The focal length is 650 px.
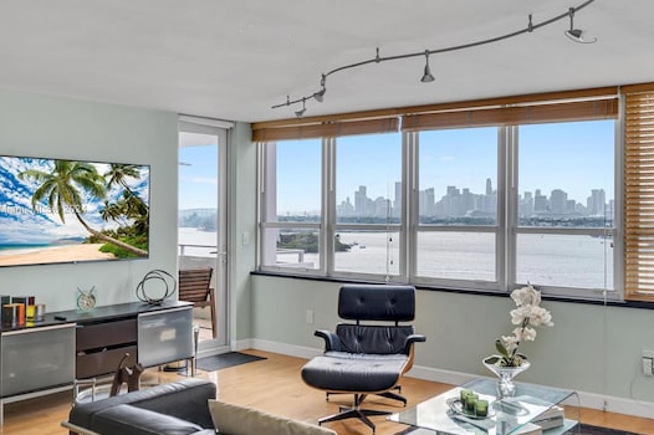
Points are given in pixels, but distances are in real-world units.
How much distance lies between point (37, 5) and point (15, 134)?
7.52 ft

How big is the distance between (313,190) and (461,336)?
2.20 m

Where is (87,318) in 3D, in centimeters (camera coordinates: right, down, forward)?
(-184, 78, 501)

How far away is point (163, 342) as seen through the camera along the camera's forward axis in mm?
5580

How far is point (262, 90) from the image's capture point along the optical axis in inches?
201

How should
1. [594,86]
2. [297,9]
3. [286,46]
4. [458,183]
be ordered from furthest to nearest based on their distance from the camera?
[458,183], [594,86], [286,46], [297,9]

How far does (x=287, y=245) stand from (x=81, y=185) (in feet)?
7.79

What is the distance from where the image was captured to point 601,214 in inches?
201

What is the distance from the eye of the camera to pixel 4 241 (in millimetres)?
4904

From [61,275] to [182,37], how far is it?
269cm

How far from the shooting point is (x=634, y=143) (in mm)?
4885

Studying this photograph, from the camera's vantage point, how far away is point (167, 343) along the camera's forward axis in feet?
18.4

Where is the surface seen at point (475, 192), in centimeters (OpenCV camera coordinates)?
(131, -22, 573)

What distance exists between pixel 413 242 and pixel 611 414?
2164mm

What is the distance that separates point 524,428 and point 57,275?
12.5ft

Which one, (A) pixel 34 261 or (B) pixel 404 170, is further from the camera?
(B) pixel 404 170

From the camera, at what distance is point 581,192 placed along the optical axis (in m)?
5.19

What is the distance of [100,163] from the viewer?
18.2ft

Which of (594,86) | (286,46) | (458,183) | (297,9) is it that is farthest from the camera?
(458,183)

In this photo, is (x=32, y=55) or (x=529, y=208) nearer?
(x=32, y=55)

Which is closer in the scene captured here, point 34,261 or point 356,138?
point 34,261

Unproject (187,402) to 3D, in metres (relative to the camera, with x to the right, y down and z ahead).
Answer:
(-0.67, 0.89, 3.15)

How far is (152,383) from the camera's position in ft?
18.4
